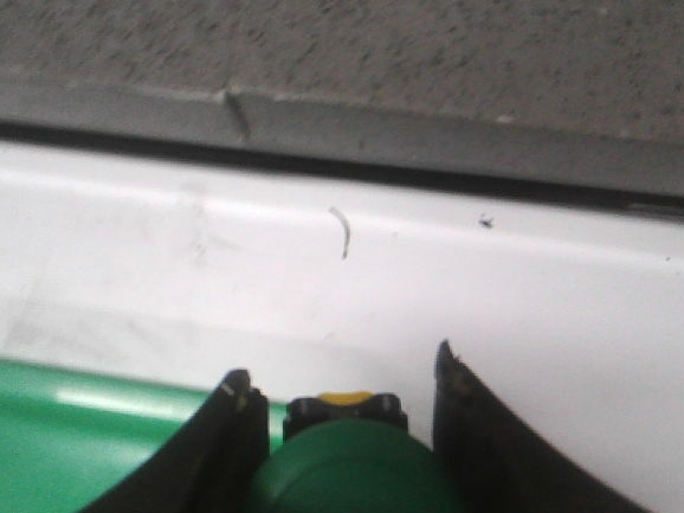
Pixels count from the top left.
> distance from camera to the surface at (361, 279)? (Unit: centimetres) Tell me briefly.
The surface at (361, 279) lies at roughly 28.0cm from the camera.
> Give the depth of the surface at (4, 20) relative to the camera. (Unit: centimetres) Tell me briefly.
The surface at (4, 20) is at a depth of 21.5cm.
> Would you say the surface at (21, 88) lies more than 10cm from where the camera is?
yes
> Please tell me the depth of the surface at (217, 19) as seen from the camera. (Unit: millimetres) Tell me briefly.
The surface at (217, 19) sits 212mm from the camera.
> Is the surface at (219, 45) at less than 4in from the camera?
no
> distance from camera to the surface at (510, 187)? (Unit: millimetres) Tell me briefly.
From where the picture was taken, the surface at (510, 187) is about 289mm away.
